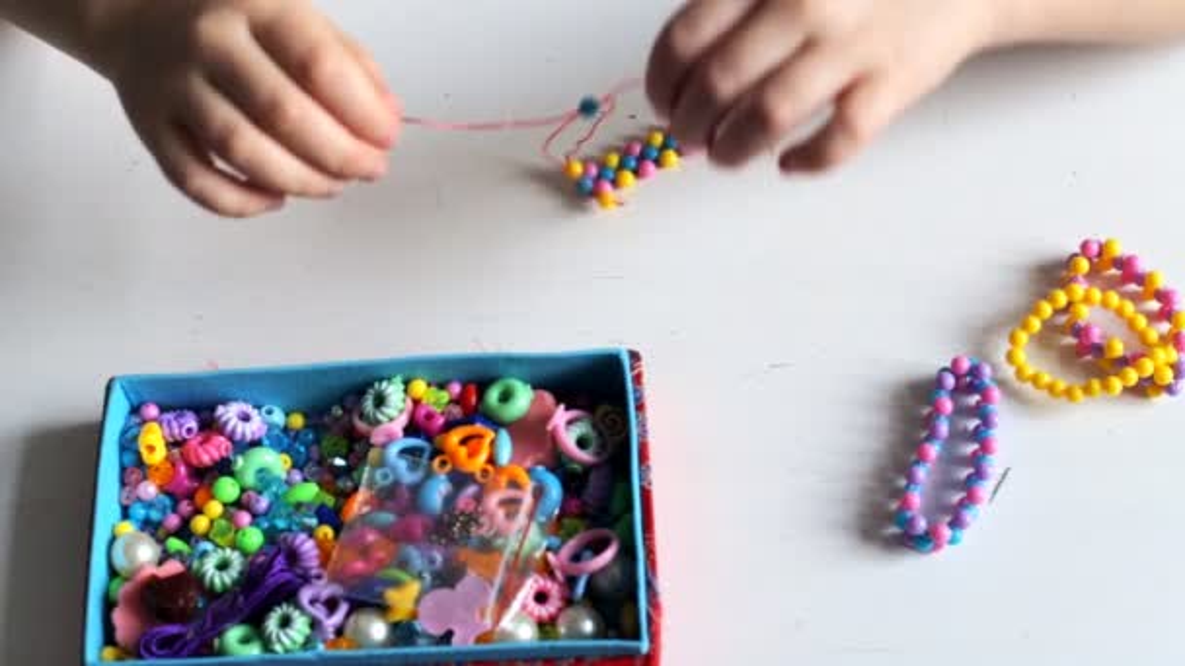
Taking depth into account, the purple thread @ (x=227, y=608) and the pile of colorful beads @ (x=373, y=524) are 5.0 cm apart.
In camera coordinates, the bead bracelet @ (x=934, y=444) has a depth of 58.5 cm.
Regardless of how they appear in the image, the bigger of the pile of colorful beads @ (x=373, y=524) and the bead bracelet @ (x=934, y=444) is the pile of colorful beads.
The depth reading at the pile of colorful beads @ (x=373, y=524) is 58.3 cm.
